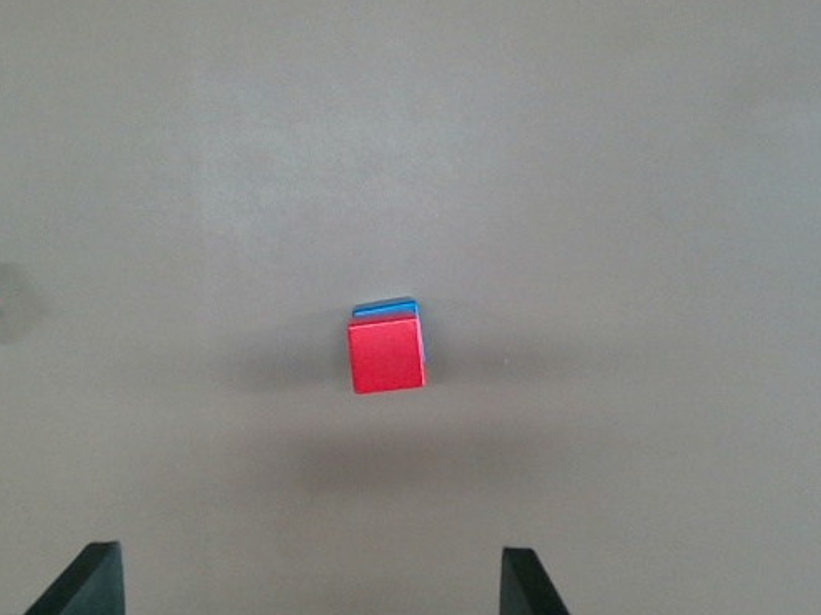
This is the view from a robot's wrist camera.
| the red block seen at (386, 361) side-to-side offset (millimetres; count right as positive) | +32 |
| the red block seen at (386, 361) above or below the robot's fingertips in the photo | above |
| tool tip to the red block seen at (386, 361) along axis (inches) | 11 |
